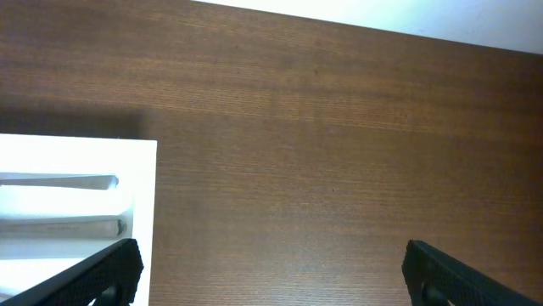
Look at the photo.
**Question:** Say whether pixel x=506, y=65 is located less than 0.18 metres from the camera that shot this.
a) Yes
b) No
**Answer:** b) No

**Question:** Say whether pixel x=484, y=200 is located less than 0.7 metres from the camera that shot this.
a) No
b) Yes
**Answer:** b) Yes

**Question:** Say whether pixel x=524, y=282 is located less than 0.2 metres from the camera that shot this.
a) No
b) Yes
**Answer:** a) No

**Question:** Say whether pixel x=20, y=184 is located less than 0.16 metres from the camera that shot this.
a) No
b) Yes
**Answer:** a) No

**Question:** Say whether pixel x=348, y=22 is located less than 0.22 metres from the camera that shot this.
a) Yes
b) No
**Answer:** b) No

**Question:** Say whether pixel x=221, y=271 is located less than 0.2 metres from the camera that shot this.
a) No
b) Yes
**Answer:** a) No

